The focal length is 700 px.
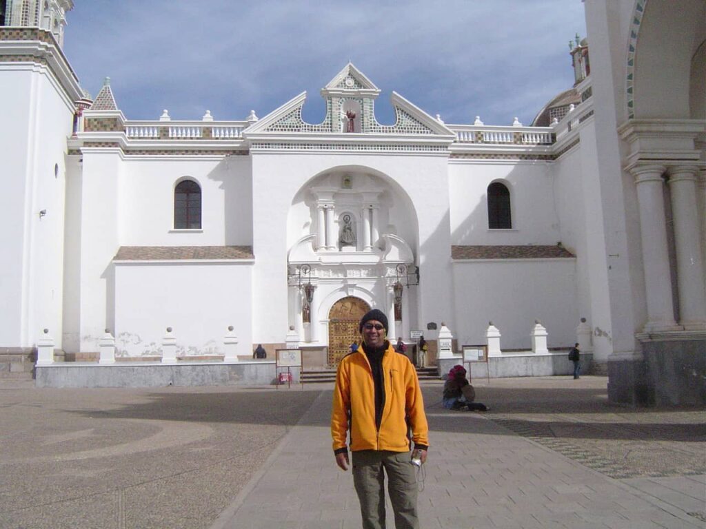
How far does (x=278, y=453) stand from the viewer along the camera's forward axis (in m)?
8.16

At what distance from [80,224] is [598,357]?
18121mm

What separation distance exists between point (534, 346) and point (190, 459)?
52.4ft

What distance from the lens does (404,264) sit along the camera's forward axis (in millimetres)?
25625

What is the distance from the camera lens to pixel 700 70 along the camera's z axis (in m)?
12.4

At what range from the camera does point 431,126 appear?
25781 millimetres

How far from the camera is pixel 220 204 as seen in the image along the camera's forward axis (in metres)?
25.6

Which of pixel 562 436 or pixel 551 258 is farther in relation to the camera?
pixel 551 258

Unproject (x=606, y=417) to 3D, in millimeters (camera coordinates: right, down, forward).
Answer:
(3825, 2305, 10555)

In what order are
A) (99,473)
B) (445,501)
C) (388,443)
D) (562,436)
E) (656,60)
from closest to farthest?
(388,443)
(445,501)
(99,473)
(562,436)
(656,60)

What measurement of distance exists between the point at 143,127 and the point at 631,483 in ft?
76.0

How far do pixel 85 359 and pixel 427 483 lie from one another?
1985cm

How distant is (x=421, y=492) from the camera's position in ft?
19.3

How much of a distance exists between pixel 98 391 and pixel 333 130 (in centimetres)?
1234

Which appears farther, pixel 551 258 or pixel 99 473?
pixel 551 258

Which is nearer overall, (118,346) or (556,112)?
(118,346)

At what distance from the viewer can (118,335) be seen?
76.9 ft

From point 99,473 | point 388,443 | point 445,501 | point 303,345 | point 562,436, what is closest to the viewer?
point 388,443

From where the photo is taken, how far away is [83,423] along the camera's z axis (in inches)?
450

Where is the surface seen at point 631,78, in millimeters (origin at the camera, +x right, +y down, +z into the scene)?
(4774, -3181, 11969)

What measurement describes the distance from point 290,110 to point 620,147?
597 inches

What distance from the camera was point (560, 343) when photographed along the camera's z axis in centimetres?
2522

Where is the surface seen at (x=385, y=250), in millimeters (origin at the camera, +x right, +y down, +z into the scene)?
(1197, -528, 26109)
